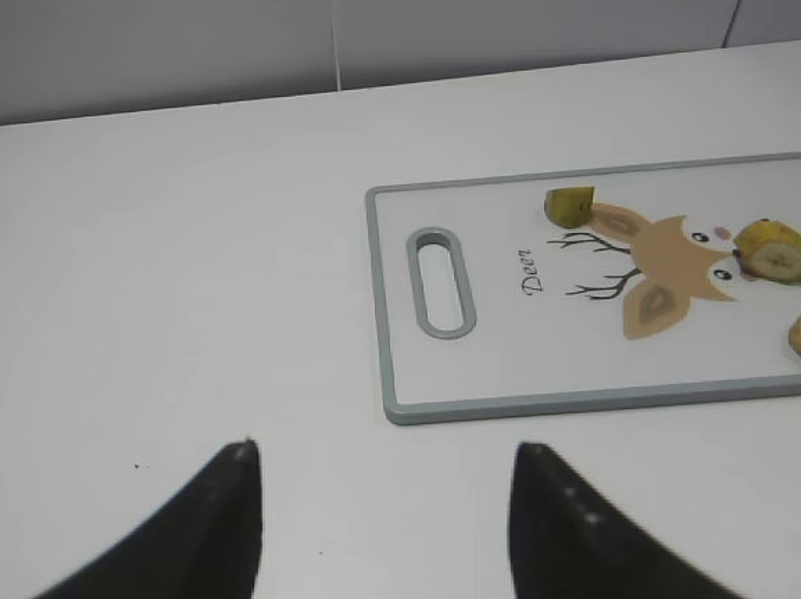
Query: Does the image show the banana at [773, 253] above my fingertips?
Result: Yes.
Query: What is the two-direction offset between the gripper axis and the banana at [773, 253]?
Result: The gripper should go 26.2 centimeters right and 5.0 centimeters down.
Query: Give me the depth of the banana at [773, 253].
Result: Looks like 45.5 centimeters.
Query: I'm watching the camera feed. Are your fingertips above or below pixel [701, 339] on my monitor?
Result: The fingertips appear below pixel [701, 339] in the frame.
